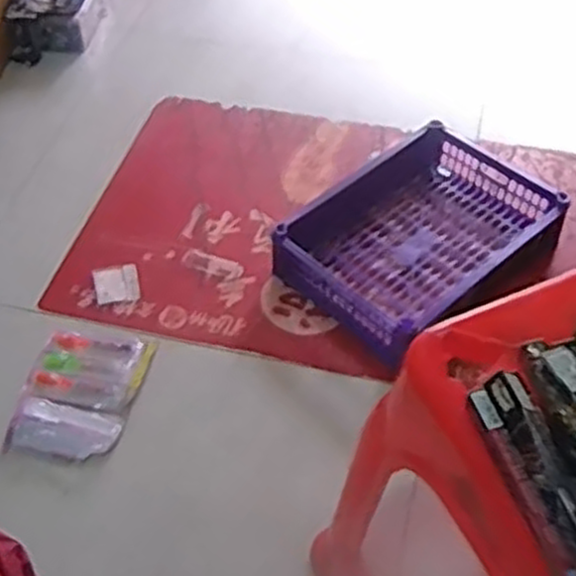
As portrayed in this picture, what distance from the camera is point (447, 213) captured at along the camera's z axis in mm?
1384

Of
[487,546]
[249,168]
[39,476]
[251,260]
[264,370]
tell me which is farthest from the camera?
[249,168]

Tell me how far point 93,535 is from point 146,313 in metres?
0.385

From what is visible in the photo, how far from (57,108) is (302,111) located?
21.21 inches

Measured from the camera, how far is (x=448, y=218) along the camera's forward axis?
4.519 feet

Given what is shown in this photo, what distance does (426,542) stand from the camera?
105.4cm

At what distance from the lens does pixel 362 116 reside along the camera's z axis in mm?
1691

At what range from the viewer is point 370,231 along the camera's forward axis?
1377mm

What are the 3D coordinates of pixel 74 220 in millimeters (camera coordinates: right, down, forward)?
(-399, -126, 1463)

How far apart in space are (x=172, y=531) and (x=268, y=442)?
0.184m

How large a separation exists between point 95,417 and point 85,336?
0.526 feet

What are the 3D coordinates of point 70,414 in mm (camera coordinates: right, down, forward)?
(-323, 189, 1152)

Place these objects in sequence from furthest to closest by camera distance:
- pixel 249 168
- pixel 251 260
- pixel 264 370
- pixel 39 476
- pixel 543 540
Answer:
pixel 249 168 > pixel 251 260 > pixel 264 370 > pixel 39 476 > pixel 543 540

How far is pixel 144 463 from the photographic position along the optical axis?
3.670ft

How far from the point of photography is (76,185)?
1.533 m

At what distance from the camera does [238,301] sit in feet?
4.294

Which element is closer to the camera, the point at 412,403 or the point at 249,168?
the point at 412,403

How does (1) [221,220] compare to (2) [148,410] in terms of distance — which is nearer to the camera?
(2) [148,410]

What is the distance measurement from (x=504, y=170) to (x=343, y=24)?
2.303 ft

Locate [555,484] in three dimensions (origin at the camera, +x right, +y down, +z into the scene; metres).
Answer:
(0.171, 0.125, 0.502)

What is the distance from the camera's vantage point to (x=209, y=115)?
1.665 m

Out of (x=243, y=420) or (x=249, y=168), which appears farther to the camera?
(x=249, y=168)

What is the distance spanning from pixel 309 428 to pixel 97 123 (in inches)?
34.88
